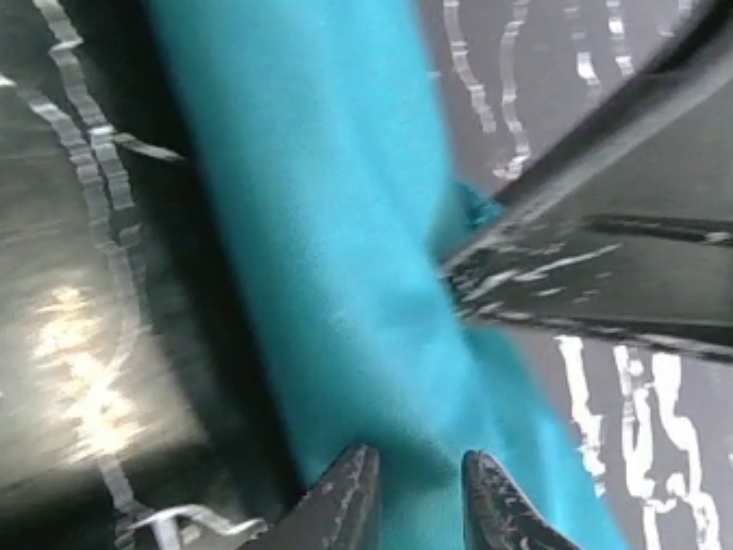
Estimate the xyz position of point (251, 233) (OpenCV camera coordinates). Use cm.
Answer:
(-1.9, -0.7, 14.8)

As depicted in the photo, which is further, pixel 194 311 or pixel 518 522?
pixel 194 311

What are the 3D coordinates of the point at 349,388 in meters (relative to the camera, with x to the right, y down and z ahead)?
(-0.003, 0.020, 0.147)

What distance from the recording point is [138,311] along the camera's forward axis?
14.2cm

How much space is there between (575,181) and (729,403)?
0.26 m

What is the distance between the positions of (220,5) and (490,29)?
117 mm

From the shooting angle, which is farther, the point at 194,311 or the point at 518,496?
the point at 194,311

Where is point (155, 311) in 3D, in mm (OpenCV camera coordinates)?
(-35, 6, 145)

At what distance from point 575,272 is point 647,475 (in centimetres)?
15.4

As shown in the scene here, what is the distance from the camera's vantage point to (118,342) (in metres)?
0.14

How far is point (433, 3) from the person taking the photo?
220 mm

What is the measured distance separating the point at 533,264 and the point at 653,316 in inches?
1.06

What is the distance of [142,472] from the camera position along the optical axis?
5.47 inches

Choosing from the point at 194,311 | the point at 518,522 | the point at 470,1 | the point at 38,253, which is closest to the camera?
the point at 518,522

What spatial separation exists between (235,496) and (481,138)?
4.81 inches

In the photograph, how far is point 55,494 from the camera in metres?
0.13

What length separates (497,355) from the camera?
17.8 cm

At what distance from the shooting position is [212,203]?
0.508 ft

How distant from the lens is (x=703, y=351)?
0.16 m

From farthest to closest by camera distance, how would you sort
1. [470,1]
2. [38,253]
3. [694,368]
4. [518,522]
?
[694,368], [470,1], [38,253], [518,522]

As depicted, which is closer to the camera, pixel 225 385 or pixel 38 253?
pixel 38 253

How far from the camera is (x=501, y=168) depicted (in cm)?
23.7

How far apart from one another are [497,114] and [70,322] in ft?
0.47
